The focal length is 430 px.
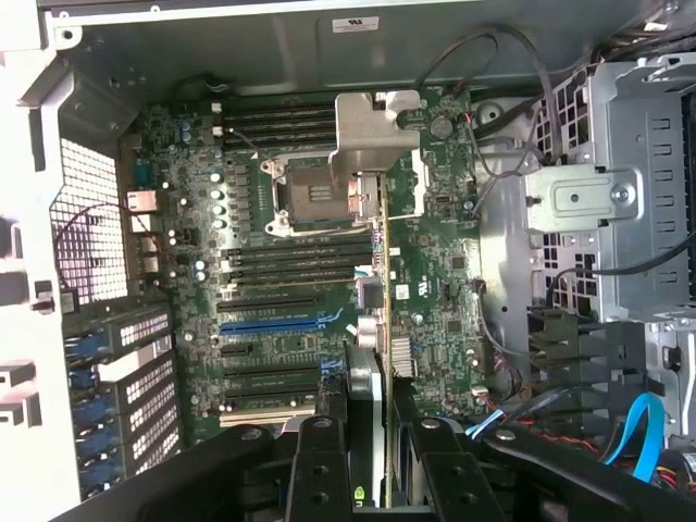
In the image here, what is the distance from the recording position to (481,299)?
0.389 metres

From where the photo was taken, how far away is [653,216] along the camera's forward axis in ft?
1.037

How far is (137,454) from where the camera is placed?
30.4cm

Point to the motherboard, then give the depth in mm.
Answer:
[435, 283], 394 mm

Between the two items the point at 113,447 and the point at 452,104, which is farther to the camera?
the point at 452,104

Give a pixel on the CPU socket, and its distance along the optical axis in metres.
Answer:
(303, 195), 0.385 metres

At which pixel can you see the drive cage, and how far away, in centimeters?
(609, 216), 31.5 centimeters

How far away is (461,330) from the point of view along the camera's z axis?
396 millimetres

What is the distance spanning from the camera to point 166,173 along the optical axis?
384mm

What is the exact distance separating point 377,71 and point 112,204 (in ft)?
0.784

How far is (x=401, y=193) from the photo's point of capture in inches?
15.32

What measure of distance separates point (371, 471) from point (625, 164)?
0.994 ft

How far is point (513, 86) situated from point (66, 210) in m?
0.383

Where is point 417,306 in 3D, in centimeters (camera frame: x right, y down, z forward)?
(6.4, 3.6, 39.4)

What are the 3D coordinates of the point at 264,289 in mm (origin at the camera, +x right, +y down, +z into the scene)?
(-74, 21, 388)

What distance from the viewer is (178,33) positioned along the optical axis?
0.857ft

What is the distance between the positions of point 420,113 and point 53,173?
0.947 feet

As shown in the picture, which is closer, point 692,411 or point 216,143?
point 692,411

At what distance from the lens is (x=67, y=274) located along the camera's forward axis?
27.3cm

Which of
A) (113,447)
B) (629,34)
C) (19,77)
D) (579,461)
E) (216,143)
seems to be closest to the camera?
(579,461)
